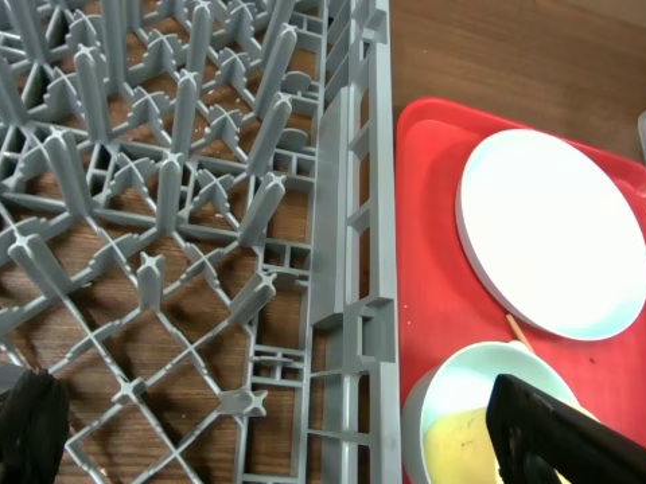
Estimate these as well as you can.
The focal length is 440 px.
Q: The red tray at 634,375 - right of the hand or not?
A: Yes
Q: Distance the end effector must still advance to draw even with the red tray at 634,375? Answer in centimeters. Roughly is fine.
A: I'd say 20 centimeters.
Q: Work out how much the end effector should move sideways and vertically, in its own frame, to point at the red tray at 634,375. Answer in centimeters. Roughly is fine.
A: You'd move 29 centimeters to the right and 18 centimeters down.
